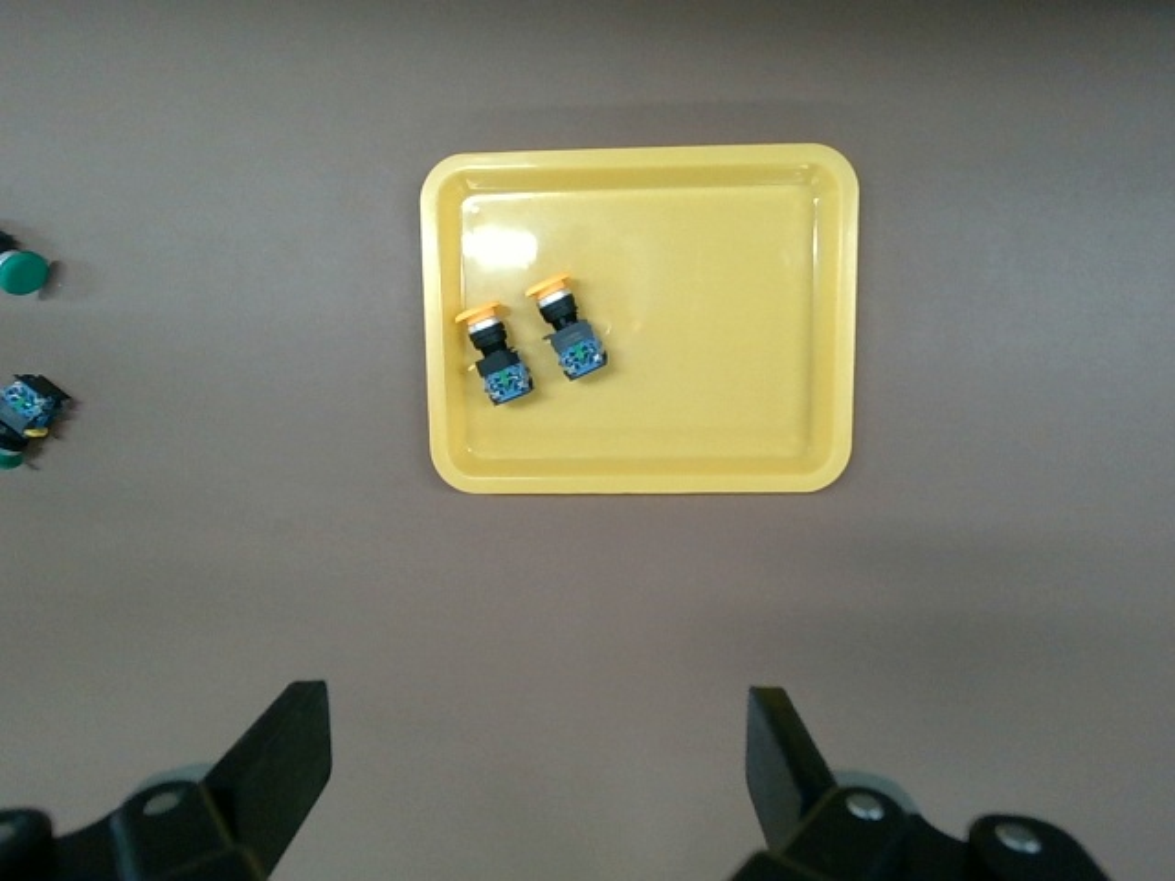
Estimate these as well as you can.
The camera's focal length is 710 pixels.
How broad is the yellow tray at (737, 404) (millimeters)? 335 mm, roughly.
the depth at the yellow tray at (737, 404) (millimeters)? I'd estimate 583 mm.
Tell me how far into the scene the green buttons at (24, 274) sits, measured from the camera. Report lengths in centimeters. That's 57.8 cm.
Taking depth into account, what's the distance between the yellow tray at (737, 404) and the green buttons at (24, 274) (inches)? Around 23.4 in.
